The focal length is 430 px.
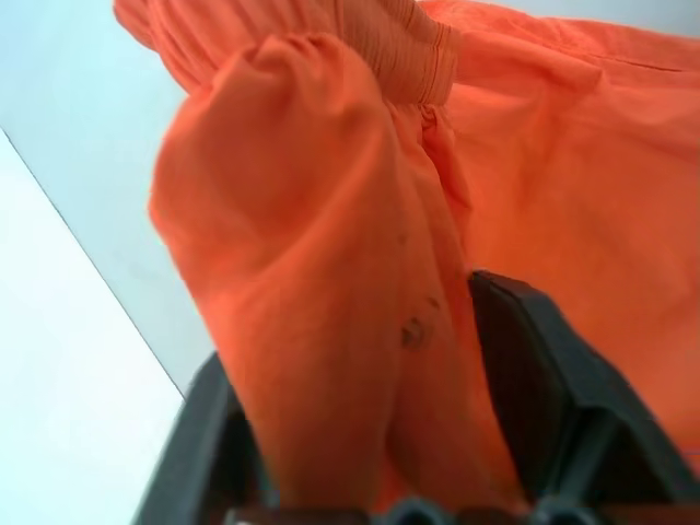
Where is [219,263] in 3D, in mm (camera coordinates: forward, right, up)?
(67, -20, 0)

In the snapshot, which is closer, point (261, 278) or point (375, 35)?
point (261, 278)

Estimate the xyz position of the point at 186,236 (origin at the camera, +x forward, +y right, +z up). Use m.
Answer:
(0.067, -0.026, 0.004)

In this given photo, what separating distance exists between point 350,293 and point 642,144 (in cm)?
18.8

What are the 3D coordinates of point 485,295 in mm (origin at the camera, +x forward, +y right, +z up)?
(88, 28, -7)

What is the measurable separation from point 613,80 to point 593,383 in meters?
0.183

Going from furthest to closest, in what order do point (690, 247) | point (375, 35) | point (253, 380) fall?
point (690, 247) > point (375, 35) > point (253, 380)

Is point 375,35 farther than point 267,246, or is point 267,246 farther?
point 375,35

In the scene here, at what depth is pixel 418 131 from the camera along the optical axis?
11.4 centimetres

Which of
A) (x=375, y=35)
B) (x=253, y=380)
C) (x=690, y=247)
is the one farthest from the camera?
(x=690, y=247)

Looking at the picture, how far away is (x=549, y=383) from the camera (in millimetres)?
66

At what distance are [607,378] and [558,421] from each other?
0.011 m

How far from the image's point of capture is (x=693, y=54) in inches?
7.11

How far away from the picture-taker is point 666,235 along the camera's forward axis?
0.599 ft

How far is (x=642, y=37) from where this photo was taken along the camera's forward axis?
18.9 centimetres

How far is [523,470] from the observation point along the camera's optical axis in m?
0.071

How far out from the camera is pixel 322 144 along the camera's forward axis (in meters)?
0.068

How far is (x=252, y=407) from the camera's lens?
61 mm

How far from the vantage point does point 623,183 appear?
18.8cm

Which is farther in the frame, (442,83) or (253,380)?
(442,83)

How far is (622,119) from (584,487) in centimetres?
18.0

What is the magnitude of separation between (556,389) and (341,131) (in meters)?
0.052

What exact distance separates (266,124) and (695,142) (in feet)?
0.635
